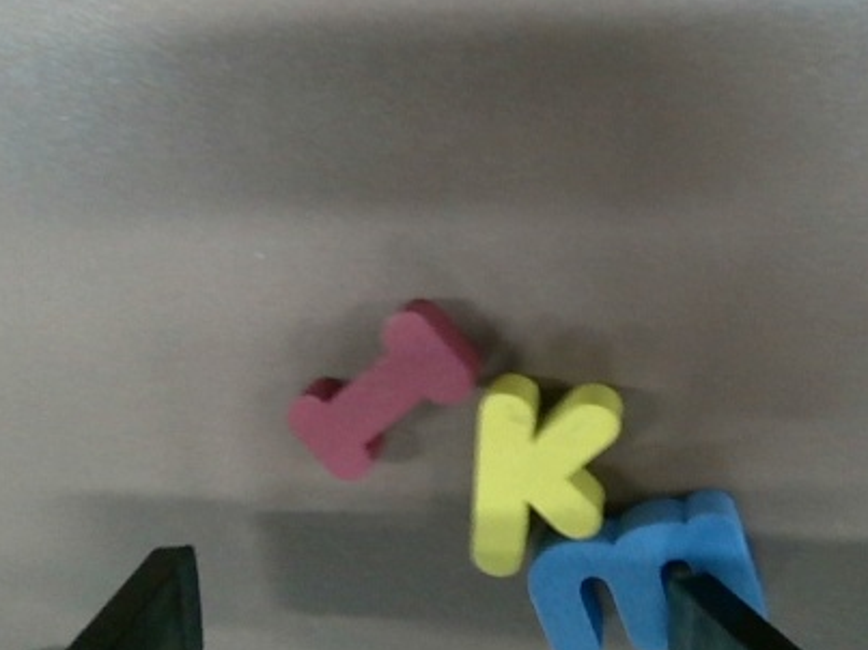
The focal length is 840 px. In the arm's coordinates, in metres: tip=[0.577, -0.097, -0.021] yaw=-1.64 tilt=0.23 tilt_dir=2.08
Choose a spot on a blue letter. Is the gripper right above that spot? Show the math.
Blue letter: pixel (640, 577)
Where the gripper would land: (445, 556)
Error right in the picture ≈ 0.037 m
Error up in the picture ≈ 0.014 m, after correcting for the viewing angle (in raw pixels, the point is below the landing spot)
Picture right, in the arm's axes = (cos(yaw), sin(yaw)) = (cos(-1.64), sin(-1.64)) = (-0.069, -0.998)
Picture up, in the arm's axes = (-sin(yaw), cos(yaw)) = (0.998, -0.069)
Move = error right × picture right + error up × picture up = 0.037 × (-0.069, -0.998) + 0.014 × (0.998, -0.069) = (0.011, -0.038) m
Goal = tip + move = (0.577, -0.097) + (0.011, -0.038) = (0.588, -0.135) m
Distance to move = √(0.011² + (-0.038)²) = 0.040 m
Lined up (within 0.02 m)? 0.040 ≥ 0.02, so no
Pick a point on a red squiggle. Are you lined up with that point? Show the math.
Red squiggle: pixel (384, 390)
Where the gripper would land: (445, 556)
Error right in the picture ≈ -0.003 m
Error up in the picture ≈ 0.044 m
Picture right, in the arm's axes = (cos(yaw), sin(yaw)) = (cos(-1.64), sin(-1.64)) = (-0.069, -0.998)
Picture up, in the arm's axes = (-sin(yaw), cos(yaw)) = (0.998, -0.069)
Move = error right × picture right + error up × picture up = -0.003 × (-0.069, -0.998) + 0.044 × (0.998, -0.069) = (0.044, 0.000) m
Goal = tip + move = (0.577, -0.097) + (0.044, 0.000) = (0.621, -0.097) m
Distance to move = √(0.044² + 0.000²) = 0.044 m
Lined up (within 0.02 m)? 0.044 ≥ 0.02, so no
